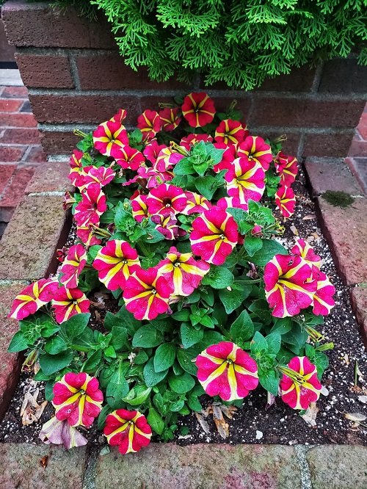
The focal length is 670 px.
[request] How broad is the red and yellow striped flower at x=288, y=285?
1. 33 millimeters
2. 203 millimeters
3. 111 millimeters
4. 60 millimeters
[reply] 4.
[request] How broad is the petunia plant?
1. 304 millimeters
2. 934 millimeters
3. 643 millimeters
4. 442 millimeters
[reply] 4.
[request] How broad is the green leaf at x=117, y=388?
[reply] 26 millimeters
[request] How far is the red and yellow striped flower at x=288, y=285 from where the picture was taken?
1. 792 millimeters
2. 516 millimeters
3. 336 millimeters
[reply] 1.
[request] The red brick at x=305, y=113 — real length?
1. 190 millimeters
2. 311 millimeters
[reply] 1.
